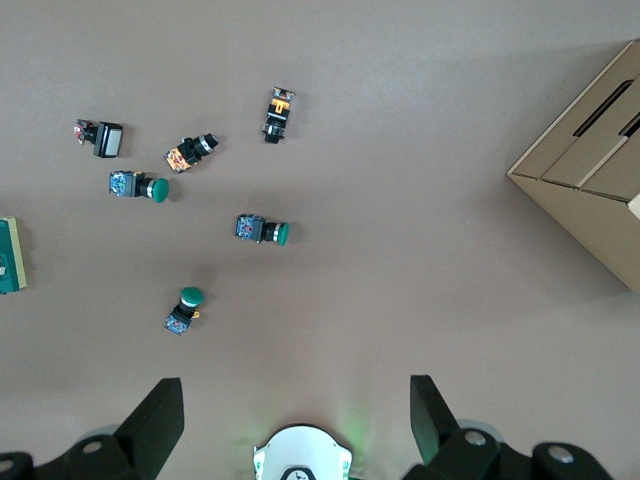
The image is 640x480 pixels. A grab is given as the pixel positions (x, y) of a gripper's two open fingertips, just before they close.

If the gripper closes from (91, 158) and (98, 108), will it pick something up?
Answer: Yes

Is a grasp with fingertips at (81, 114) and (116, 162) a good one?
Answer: Yes

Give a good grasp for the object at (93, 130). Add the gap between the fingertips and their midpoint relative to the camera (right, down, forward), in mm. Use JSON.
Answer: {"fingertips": [[96, 114], [105, 163]], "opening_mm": 72, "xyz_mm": [-334, -154, 579]}

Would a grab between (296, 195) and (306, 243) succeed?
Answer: No

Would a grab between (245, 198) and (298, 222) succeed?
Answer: No

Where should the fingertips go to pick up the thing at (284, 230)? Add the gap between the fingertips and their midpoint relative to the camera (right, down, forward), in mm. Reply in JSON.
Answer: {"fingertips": [[259, 246], [267, 210]], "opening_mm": 60, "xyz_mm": [-94, -20, 618]}

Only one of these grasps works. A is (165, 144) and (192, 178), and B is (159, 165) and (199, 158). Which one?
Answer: A

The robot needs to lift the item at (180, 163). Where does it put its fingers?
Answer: [[181, 134], [205, 165]]

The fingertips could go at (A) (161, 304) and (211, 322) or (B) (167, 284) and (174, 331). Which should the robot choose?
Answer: A

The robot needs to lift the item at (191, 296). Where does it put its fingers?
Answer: [[181, 284], [189, 330]]

